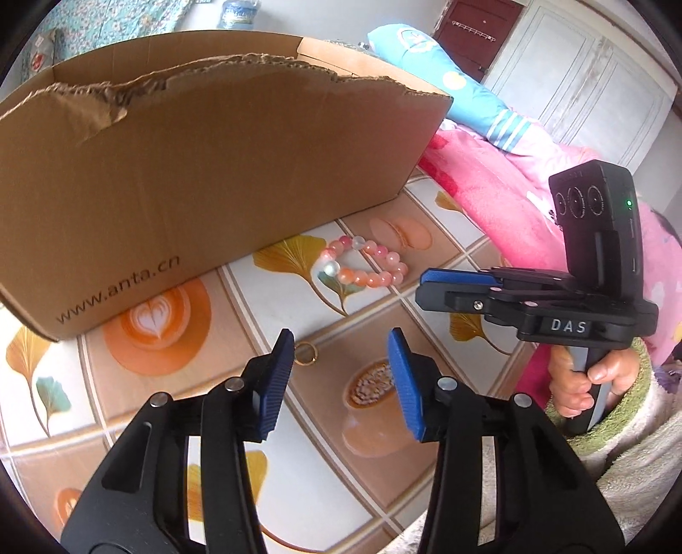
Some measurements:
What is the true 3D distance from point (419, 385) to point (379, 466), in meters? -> Around 0.064 meters
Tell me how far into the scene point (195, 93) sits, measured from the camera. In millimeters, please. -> Around 56 millimeters
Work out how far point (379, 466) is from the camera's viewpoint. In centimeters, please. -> Around 10.2 centimeters
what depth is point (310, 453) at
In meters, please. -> Around 0.098 meters
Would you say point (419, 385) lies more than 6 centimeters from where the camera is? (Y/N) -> Y
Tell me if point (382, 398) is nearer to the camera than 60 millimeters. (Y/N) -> N
